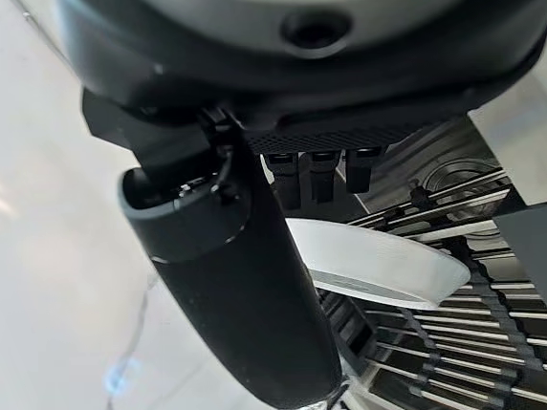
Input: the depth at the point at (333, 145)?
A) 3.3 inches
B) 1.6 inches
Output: A
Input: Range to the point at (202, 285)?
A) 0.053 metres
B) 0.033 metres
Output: A
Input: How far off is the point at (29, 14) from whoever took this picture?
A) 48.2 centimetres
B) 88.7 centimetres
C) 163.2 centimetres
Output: A
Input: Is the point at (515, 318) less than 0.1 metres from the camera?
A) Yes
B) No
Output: B
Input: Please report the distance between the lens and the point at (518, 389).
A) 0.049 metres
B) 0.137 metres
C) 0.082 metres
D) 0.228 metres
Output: D
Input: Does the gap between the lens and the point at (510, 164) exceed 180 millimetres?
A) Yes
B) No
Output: B
